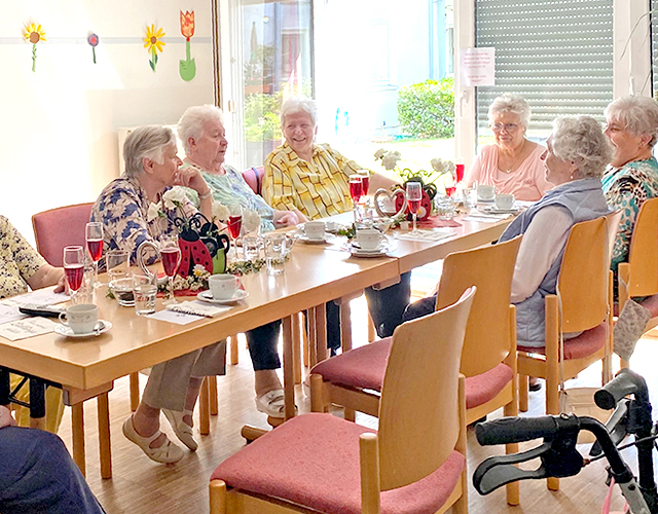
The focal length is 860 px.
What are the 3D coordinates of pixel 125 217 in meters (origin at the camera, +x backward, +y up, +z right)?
(-2.95, 0.14, -0.70)

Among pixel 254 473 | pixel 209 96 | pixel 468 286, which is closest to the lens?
pixel 254 473

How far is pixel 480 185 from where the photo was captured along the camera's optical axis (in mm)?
3953

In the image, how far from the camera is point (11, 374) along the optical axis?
2561mm

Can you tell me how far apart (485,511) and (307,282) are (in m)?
0.91

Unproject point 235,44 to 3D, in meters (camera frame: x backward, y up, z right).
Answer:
(-5.58, 1.38, -0.61)

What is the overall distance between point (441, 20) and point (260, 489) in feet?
13.2

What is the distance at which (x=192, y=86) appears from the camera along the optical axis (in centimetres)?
557

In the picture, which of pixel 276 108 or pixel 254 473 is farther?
pixel 276 108

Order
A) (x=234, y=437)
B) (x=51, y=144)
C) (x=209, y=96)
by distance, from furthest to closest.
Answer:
(x=209, y=96) → (x=51, y=144) → (x=234, y=437)

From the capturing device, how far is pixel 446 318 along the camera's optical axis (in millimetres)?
1746

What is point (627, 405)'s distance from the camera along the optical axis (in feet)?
3.18

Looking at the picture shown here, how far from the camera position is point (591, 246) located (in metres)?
2.74

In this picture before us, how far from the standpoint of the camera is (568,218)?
2.82 meters

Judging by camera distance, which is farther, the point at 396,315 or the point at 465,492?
the point at 396,315

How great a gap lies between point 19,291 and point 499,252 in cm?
151

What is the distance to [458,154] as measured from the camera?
518 centimetres

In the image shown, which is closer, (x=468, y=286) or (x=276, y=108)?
(x=468, y=286)

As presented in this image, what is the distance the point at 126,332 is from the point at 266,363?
144 centimetres

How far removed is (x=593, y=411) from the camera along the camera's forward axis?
8.08ft

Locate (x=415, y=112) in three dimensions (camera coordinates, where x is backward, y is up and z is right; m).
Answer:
(-5.48, 0.92, 0.56)

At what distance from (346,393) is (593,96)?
2.87 m

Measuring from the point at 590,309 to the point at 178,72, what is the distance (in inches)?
138
